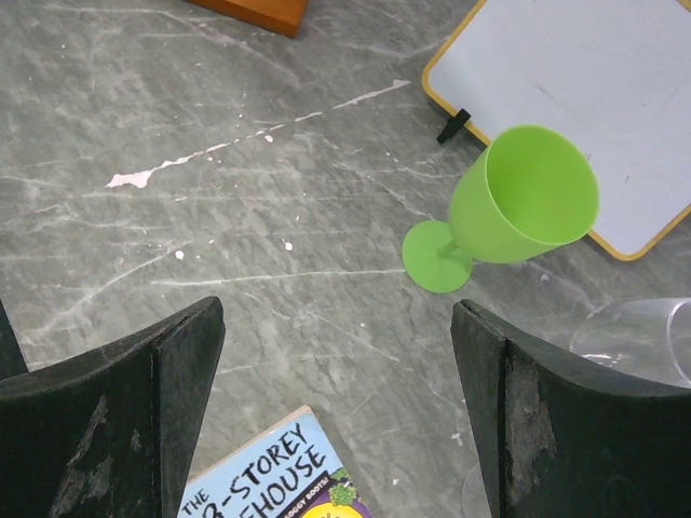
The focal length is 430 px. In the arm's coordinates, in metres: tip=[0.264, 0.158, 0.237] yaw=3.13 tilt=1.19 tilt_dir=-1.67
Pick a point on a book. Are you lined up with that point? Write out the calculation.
Book: pixel (288, 474)
Where the gripper would land if lowered vertically: (292, 351)
Gap right in the image ≈ -0.001 m
Gap up in the image ≈ -0.092 m
Image right, in the arm's axes = (cos(yaw), sin(yaw)) = (cos(3.13), sin(3.13)) = (-1.000, 0.012)
Image up, in the arm's axes = (-sin(yaw), cos(yaw)) = (-0.012, -1.000)
Move = gap right × image right + gap up × image up = -0.001 × (-1.000, 0.012) + (-0.092) × (-0.012, -1.000) = (0.002, 0.092) m
Target = tip + move = (0.264, 0.158) + (0.002, 0.092) = (0.266, 0.250) m
Length of the move = √(0.002² + 0.092²) = 0.092 m
Lined up (within 0.02 m)? 0.092 ≥ 0.02, so no
